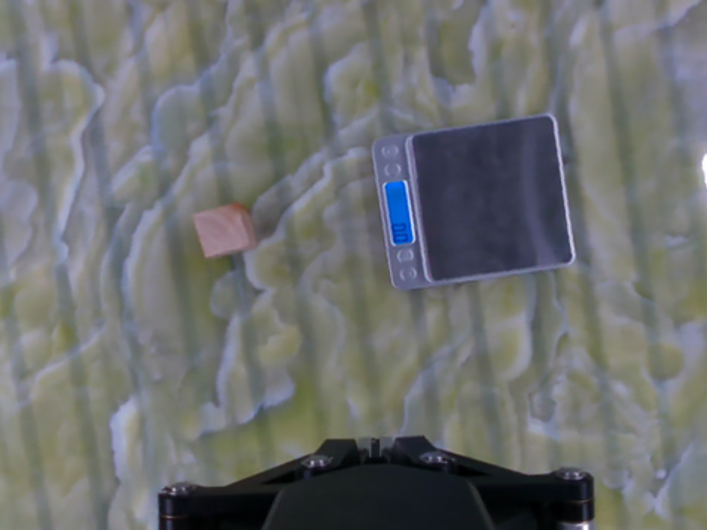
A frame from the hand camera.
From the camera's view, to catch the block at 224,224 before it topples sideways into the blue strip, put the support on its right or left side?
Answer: right
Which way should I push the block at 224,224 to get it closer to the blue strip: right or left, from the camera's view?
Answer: right
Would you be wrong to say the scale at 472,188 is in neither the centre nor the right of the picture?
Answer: yes
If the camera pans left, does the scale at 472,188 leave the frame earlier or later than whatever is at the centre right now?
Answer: earlier
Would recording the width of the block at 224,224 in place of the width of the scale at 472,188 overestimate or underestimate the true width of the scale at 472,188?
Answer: underestimate
